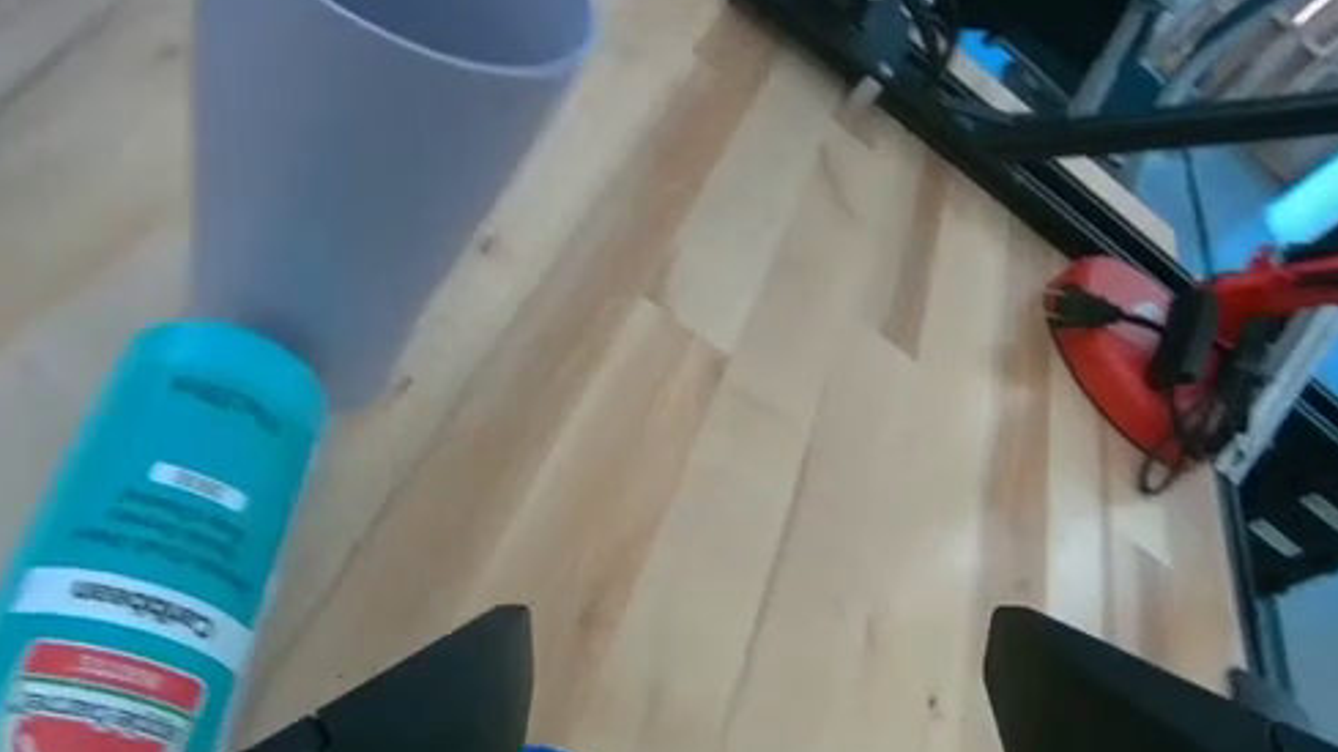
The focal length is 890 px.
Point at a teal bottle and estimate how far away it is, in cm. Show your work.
Location: (91, 635)
Edge pixels: (20, 545), (244, 666)
Size in pixels = √((244 - 20)² + (666 - 545)²) = 255 px
Real size ≈ 4.7 cm
Depth = focal length × real size / size in pixels = 890 × 4.7 / 255 = 16.4 cm
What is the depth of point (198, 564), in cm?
17.1
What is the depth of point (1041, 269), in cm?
56.8
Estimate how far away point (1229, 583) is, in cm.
48.7
